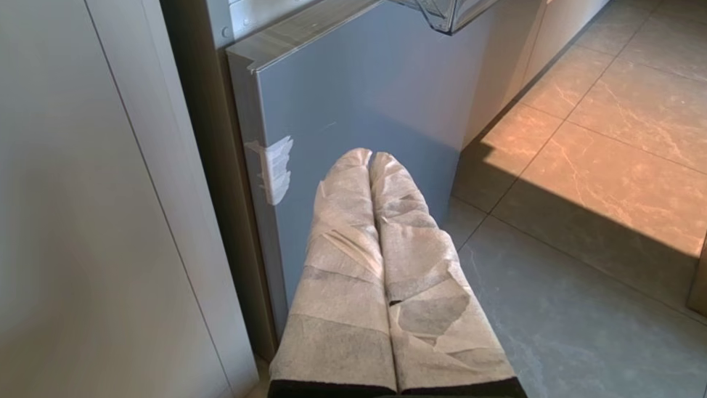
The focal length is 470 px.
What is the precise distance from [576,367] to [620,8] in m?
1.935

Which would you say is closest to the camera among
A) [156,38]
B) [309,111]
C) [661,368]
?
[156,38]

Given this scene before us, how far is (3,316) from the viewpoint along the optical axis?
0.451 meters

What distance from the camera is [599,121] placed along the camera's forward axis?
68.34 inches

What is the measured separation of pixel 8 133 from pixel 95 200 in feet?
0.390

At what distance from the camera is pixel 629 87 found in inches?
74.37

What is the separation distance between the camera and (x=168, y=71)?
0.479m

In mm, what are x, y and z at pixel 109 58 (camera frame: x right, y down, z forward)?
(-221, -127, 417)

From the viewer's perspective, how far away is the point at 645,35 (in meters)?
2.174

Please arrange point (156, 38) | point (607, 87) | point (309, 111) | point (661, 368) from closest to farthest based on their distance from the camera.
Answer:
1. point (156, 38)
2. point (309, 111)
3. point (661, 368)
4. point (607, 87)

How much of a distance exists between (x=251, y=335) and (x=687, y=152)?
1529 mm

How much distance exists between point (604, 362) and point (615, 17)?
179.7 cm

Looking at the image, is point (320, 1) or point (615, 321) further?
point (615, 321)

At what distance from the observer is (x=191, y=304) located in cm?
70.0

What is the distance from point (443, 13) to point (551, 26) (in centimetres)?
138.5

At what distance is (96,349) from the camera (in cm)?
58.1

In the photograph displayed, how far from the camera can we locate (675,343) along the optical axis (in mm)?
1162

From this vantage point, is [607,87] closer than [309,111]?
No

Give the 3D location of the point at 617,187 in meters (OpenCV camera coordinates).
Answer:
(0.796, -0.038, 1.513)

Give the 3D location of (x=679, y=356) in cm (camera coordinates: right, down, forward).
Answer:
(73.5, 35.8, 113.9)

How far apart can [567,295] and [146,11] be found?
1.160 m

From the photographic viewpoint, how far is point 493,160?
156.8 centimetres

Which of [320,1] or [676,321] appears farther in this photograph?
[676,321]
